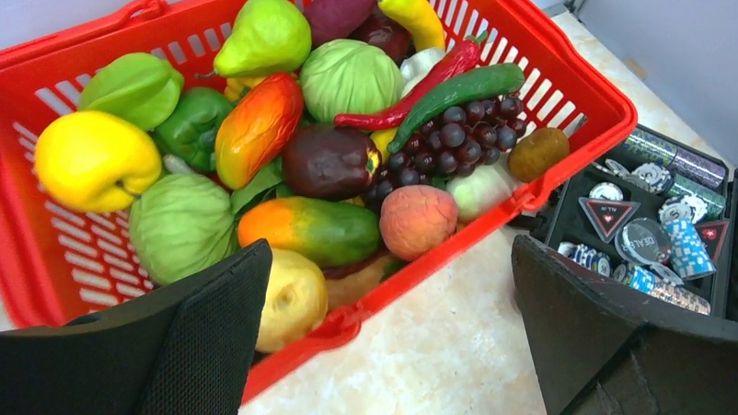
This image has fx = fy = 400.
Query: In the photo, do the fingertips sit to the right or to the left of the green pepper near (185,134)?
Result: Right
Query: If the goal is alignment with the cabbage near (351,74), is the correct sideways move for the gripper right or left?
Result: Left
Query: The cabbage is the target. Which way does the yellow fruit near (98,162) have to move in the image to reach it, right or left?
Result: Right
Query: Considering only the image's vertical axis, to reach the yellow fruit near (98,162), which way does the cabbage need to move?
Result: Down
